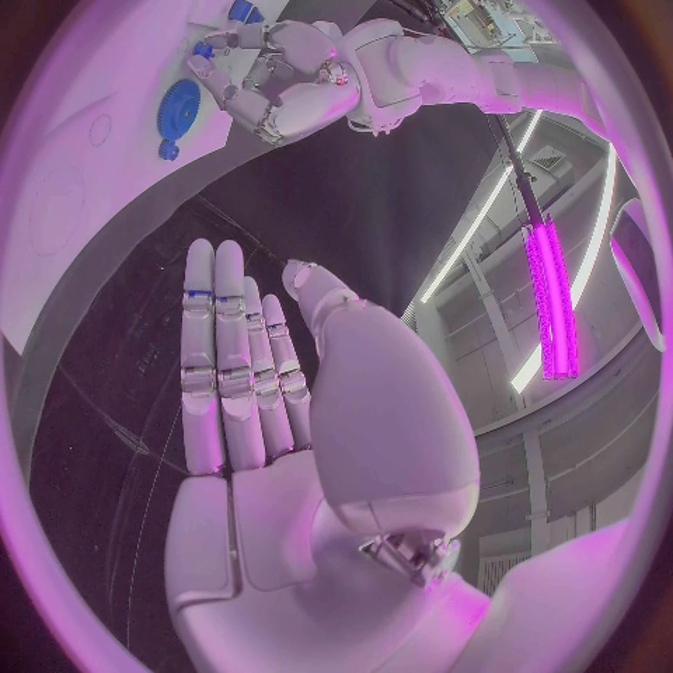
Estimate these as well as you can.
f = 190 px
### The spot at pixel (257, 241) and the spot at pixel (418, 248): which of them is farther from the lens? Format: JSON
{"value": "spot at pixel (418, 248)"}

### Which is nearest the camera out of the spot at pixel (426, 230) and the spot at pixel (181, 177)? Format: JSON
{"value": "spot at pixel (181, 177)"}

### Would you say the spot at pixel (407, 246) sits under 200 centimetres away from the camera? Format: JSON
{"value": true}

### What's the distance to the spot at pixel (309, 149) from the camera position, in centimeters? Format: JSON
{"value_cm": 66.7}

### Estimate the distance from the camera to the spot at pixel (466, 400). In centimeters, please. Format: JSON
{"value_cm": 220.8}

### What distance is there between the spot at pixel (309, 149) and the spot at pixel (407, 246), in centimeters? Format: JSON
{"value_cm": 70.4}

